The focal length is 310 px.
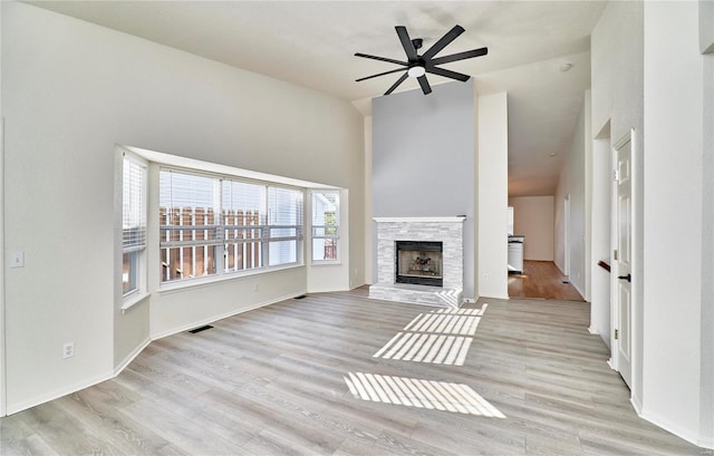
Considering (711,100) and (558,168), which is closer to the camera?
(711,100)

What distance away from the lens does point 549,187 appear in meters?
10.9

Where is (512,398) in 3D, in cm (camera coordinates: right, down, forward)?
(118, 129, 238)

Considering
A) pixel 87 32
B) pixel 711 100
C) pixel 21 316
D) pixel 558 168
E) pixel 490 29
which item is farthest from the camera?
pixel 558 168

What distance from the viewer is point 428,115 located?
5.59 m

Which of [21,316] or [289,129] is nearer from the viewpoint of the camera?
[21,316]

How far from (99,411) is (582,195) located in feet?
24.2

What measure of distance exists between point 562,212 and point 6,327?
35.3 ft

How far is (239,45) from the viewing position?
12.2 feet

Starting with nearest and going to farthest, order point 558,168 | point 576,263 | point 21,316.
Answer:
point 21,316 → point 576,263 → point 558,168

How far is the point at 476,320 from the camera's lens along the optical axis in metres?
4.34

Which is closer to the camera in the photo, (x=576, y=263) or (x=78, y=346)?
(x=78, y=346)

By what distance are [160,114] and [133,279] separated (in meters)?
1.86

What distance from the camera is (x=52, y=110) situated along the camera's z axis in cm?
255

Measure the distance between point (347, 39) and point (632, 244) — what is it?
11.8 ft

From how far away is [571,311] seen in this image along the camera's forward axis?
4719 mm

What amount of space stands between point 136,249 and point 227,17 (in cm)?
265

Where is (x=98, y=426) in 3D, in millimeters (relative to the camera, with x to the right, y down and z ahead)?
(-1743, 1340, 2119)

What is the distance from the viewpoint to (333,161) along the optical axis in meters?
5.84

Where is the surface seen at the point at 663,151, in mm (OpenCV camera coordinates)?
(2027, -509, 2078)

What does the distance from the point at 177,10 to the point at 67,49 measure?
3.27 ft

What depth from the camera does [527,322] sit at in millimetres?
4207

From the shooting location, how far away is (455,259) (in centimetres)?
533
